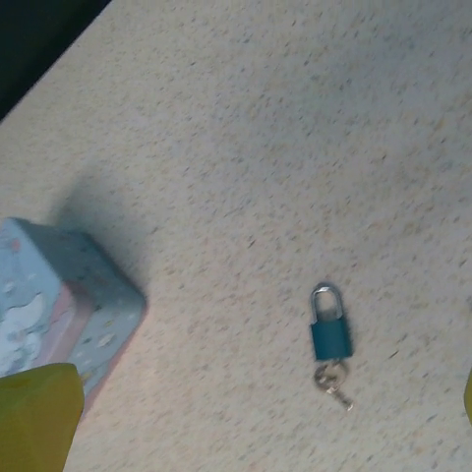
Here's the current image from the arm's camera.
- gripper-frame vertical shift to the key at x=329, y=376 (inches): 4.6 down
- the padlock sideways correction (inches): 1.5 to the right
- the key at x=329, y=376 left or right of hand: right
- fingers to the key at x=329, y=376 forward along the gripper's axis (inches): 4.6
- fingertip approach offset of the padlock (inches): 4.8
